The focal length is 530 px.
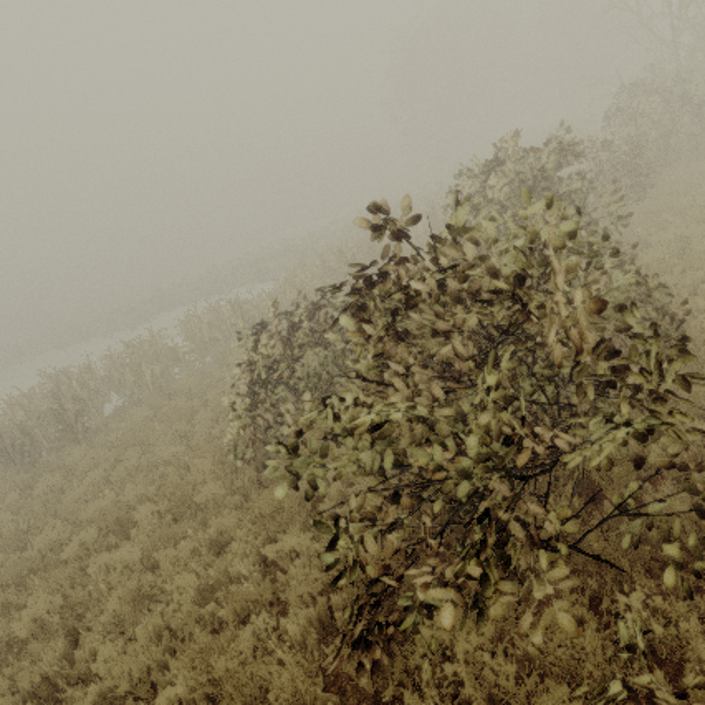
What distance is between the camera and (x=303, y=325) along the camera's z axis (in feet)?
29.9

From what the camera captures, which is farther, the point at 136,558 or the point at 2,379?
the point at 2,379

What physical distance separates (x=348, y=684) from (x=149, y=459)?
782 centimetres

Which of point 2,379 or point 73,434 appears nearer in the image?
point 73,434

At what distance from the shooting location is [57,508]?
1065cm

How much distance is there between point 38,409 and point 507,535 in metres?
16.6

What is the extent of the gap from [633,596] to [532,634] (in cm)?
152

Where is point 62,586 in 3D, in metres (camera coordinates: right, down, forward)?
(-4.34, 3.43, 8.69)

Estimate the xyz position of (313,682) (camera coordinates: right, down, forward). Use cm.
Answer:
(-34, 301, 536)

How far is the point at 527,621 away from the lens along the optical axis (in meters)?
3.19

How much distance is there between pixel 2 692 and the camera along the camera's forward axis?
7.11 metres

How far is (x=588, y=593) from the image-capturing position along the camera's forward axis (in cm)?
484

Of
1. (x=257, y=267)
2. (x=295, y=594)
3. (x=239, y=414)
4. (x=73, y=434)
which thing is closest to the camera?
(x=295, y=594)

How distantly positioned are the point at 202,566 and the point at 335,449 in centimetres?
385

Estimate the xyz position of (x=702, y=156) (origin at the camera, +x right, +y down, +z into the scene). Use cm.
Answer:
(1128, -633, 1586)

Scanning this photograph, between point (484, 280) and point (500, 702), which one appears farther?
point (500, 702)

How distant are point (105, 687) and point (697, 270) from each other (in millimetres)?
10842

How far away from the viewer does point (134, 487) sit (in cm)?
1015

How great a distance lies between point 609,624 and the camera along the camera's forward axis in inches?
177

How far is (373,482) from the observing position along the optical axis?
458cm

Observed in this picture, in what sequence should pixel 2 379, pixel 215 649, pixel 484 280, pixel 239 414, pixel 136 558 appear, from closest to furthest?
pixel 484 280, pixel 215 649, pixel 136 558, pixel 239 414, pixel 2 379
